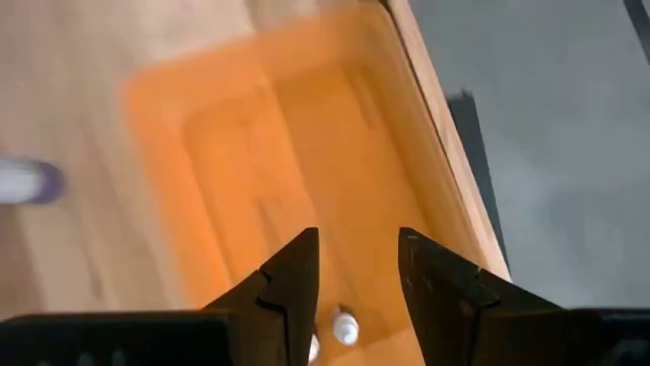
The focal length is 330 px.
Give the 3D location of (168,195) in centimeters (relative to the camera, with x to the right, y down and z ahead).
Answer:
(-13.2, 1.0, 26.9)

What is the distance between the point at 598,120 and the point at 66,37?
1491 mm

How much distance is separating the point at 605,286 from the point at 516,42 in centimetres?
91.4

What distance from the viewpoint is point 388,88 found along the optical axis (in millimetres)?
278

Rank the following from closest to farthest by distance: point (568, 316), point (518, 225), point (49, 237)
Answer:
point (568, 316) < point (49, 237) < point (518, 225)

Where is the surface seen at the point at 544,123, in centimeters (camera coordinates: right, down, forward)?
(76.8, -21.4, 115.7)

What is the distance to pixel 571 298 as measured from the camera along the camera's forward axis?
112.5 cm

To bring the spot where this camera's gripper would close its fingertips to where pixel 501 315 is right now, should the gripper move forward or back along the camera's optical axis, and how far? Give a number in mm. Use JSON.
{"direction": "back", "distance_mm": 56}

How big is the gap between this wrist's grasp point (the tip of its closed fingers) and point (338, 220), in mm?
166

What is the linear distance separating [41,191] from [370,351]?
284 mm

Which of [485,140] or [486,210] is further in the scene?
[485,140]

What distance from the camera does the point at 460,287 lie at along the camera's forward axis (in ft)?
0.21

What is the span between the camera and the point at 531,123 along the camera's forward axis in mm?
1156

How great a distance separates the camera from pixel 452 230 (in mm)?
258

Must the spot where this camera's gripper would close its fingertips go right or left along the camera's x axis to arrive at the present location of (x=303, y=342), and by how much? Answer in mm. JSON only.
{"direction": "left", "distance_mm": 17}

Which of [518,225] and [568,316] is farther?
[518,225]

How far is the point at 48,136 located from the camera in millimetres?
266

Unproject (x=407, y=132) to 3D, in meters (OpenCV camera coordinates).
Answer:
(0.066, -0.043, 0.274)

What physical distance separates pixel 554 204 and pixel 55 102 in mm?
1343

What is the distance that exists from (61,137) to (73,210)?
61mm

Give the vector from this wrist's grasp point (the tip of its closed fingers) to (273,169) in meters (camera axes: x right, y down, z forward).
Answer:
(-0.056, -0.031, 0.166)

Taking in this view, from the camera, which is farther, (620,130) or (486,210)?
(620,130)

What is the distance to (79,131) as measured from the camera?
0.27 metres

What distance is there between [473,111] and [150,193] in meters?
0.58

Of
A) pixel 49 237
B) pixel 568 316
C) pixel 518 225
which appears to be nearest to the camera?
pixel 568 316

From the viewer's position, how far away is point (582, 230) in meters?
1.14

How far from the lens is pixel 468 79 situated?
116.0 cm
